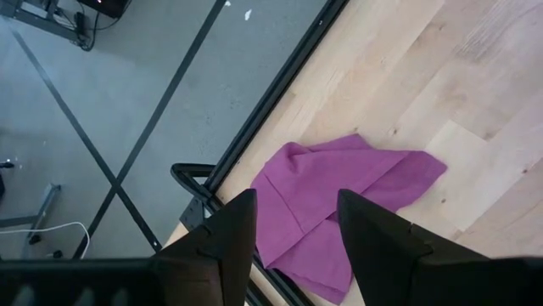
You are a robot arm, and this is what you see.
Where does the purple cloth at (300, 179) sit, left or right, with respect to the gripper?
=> right
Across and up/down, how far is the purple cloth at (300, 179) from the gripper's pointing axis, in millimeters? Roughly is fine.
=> right: 26 millimeters; down: 103 millimeters
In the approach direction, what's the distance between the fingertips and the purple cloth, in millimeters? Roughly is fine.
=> about 245 millimeters
